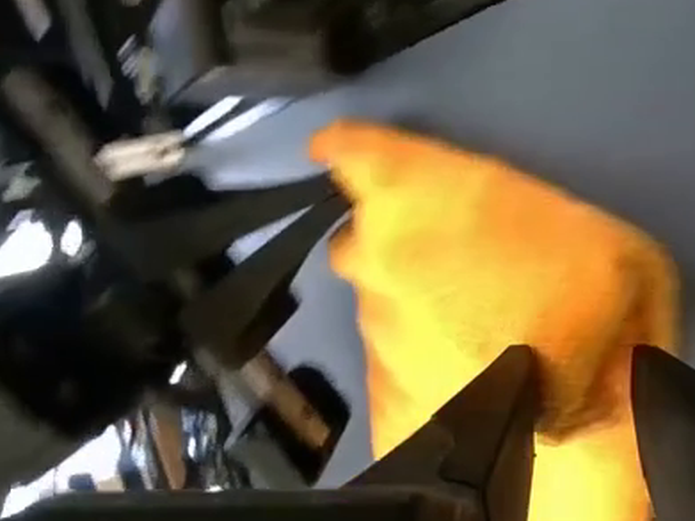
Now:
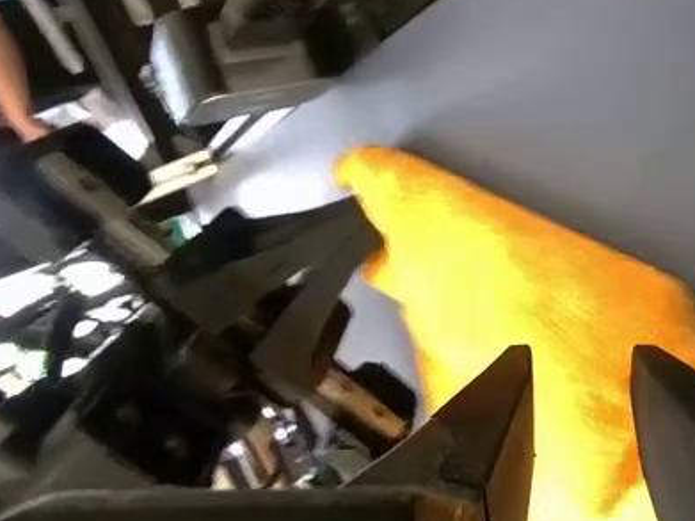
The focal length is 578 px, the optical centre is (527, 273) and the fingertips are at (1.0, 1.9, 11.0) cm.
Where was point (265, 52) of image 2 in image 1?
[283, 35]
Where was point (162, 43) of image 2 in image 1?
[168, 14]
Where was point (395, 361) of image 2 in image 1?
[337, 360]
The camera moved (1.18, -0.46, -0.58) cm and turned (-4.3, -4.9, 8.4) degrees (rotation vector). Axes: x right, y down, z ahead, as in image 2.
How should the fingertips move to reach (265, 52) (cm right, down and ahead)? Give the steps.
Same point in image 1: (283, 35)
Lens distortion: small
Corrected for the turn = (283, 35) rotated by (4.3, 4.9, -8.4) degrees = (298, 27)
Disparity in x = 298 - 265 = 33 px
Pixels from centre = 298 - 527 = -229 px
Depth = (focal length × move right - pixels from centre × move ahead) / disparity = (578 × 1.18 - (-229) × (-0.58)) / 33 = (682.04 - 132.82) / 33 = 549.22 / 33 = 16.6 cm
Right of the camera = (x - centre x) × depth / focal length = (265 - 527) × 16.6 / 578 = -7.5 cm
Down from the camera = (y - centre y) × depth / focal length = (52 - 273) × 16.6 / 578 = -6.3 cm
From the fingertips = (right, down, depth) - fingertips = (-7.5, -6.3, 16.6) - (1.0, 1.9, 11.0) = (-8.5, -8.2, 5.6) cm
Is that point where the fingertips would close? no
